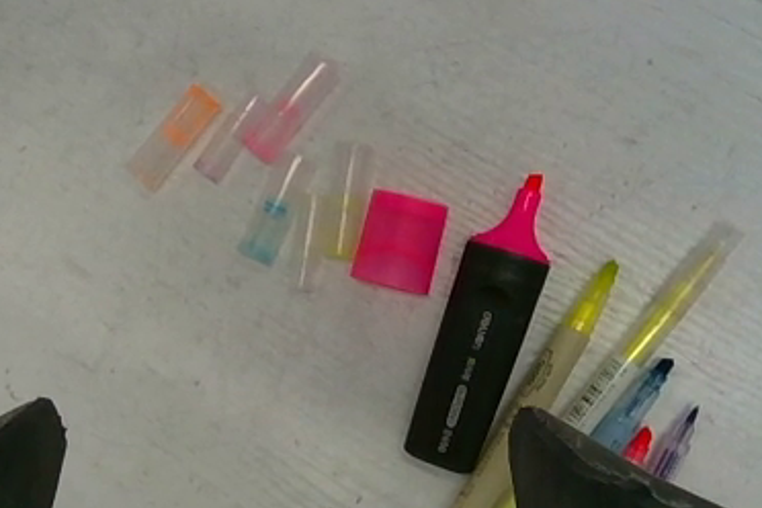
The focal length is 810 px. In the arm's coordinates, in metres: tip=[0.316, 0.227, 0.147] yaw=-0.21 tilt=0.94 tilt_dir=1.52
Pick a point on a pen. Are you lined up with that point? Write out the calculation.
Pen: at (486, 490)
Spot straight below the gripper: (374, 399)
Offset right in the picture ≈ 0.038 m
Offset up in the picture ≈ -0.029 m
Picture right, in the arm's axes = (cos(yaw), sin(yaw)) = (cos(-0.21), sin(-0.21)) = (0.978, -0.208)
Picture up, in the arm's axes = (-sin(yaw), cos(yaw)) = (0.208, 0.978)
Move = offset right · picture right + offset up · picture up = 0.038 · (0.978, -0.208) + (-0.029) · (0.208, 0.978) = (0.031, -0.036) m
Goal = tip + move = (0.316, 0.227) + (0.031, -0.036) = (0.347, 0.191) m
Distance to move = √(0.031² + (-0.036)²) = 0.048 m
Lined up (within 0.02 m)? 0.048 ≥ 0.02, so no
